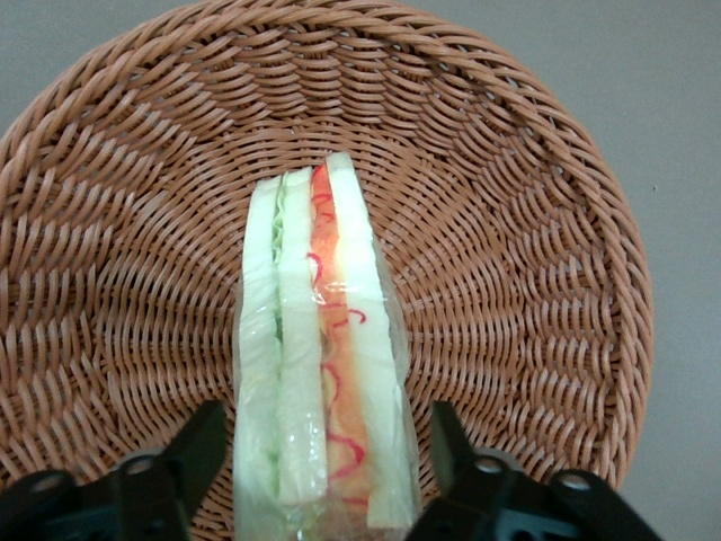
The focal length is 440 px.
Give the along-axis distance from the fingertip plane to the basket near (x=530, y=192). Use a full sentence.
The basket near (x=530, y=192) lies ahead of the gripper tips, along the gripper axis, by 5.1 cm.

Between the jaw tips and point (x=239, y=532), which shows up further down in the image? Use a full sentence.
Point (x=239, y=532) is further down in the image.

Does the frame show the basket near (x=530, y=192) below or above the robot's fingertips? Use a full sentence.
The basket near (x=530, y=192) appears above the robot's fingertips in the frame.

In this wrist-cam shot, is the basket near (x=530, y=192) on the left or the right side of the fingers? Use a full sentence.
Relative to the end effector, the basket near (x=530, y=192) falls on the right.

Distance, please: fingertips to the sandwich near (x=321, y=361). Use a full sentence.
Right now, the sandwich near (x=321, y=361) is 4.5 cm from the gripper tips.

